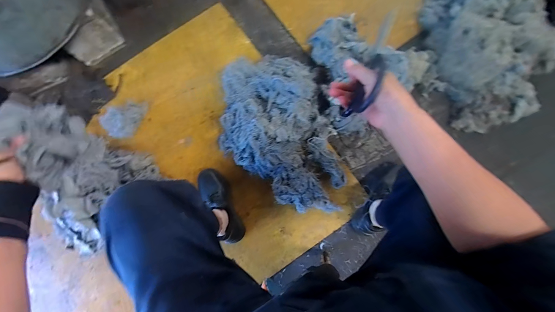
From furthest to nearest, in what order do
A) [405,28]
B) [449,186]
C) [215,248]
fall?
[405,28], [215,248], [449,186]

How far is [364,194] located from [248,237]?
41.8 cm

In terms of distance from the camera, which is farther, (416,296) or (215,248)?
(215,248)

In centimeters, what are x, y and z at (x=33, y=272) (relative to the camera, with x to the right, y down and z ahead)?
(-84.7, 40.4, 82.4)

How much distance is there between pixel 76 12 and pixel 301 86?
813 millimetres

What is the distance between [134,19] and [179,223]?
42.02 inches

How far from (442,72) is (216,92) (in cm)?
82.3

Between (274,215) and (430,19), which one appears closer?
(274,215)

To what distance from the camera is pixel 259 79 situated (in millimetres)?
850

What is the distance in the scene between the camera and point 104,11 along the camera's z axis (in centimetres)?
98.5

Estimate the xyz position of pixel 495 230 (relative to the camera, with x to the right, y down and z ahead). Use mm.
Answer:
(255, 87, 278)

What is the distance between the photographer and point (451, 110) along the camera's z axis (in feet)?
2.684

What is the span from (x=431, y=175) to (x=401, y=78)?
1.935 ft

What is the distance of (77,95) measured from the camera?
917 millimetres

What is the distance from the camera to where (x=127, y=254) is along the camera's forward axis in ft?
1.202

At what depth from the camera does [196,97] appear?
0.936 meters

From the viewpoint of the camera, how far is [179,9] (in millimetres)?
1037

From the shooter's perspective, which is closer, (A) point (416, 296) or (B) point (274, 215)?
(A) point (416, 296)

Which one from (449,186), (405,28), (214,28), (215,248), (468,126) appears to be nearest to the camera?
(449,186)

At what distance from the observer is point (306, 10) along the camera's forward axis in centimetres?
96.8

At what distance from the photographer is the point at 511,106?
2.512 ft

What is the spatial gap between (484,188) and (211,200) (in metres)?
0.659

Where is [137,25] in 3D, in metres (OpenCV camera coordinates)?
(-0.624, -0.584, 1.060)
